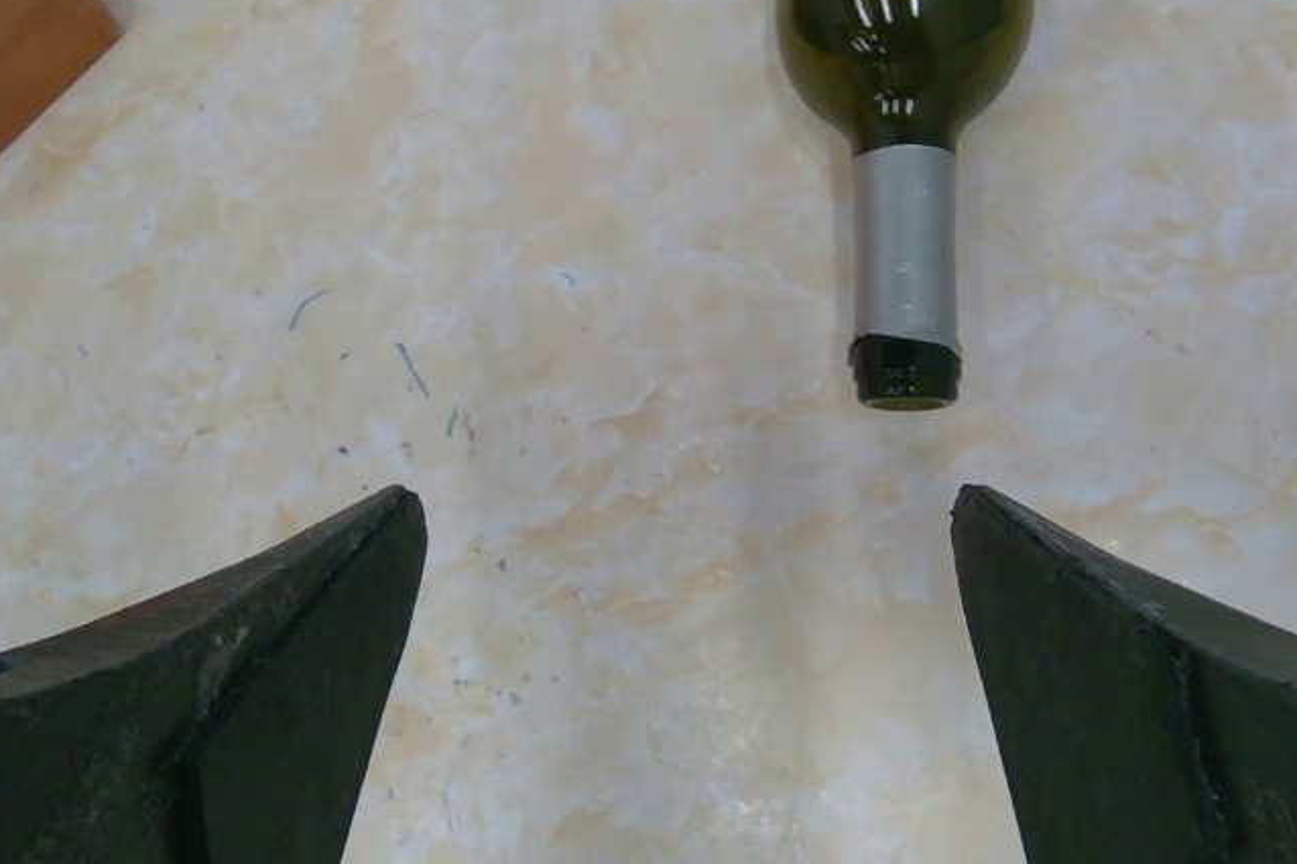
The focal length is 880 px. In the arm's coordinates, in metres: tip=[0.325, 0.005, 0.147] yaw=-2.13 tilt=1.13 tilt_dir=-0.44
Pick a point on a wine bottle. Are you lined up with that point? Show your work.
Wine bottle: at (907, 11)
Going straight down, the gripper lands at: (798, 549)
Offset right in the picture ≈ 0.041 m
Offset up in the picture ≈ 0.136 m
Picture right, in the arm's axes = (cos(yaw), sin(yaw)) = (cos(-2.13), sin(-2.13)) = (-0.531, -0.848)
Picture up, in the arm's axes = (-sin(yaw), cos(yaw)) = (0.848, -0.531)
Move = offset right × picture right + offset up × picture up = 0.041 × (-0.531, -0.848) + 0.136 × (0.848, -0.531) = (0.094, -0.107) m
Goal = tip + move = (0.325, 0.005) + (0.094, -0.107) = (0.419, -0.102) m
Distance to move = √(0.094² + (-0.107)²) = 0.142 m
Lined up (within 0.02 m)? 0.142 ≥ 0.02, so no
